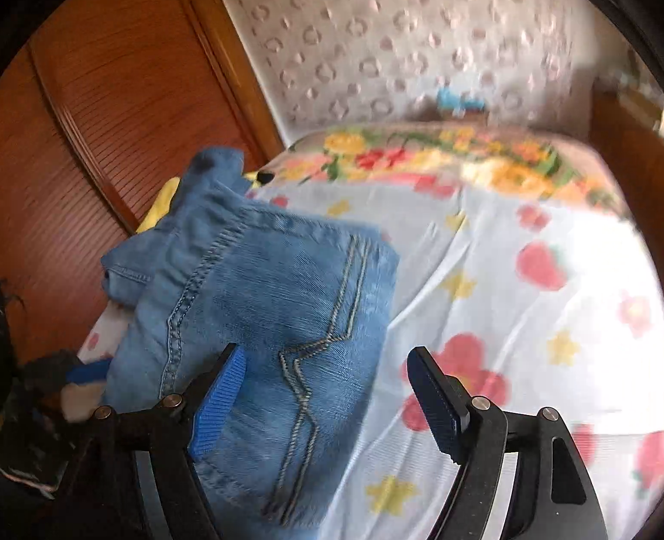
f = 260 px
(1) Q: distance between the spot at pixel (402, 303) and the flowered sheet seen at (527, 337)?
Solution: ~9.9 cm
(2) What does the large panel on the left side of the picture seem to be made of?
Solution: It seems to be made of reddish-brown wood.
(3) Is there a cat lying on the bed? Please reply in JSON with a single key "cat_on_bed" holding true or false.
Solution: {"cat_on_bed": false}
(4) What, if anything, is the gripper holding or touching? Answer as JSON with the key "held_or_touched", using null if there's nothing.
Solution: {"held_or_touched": "blue denim garment"}
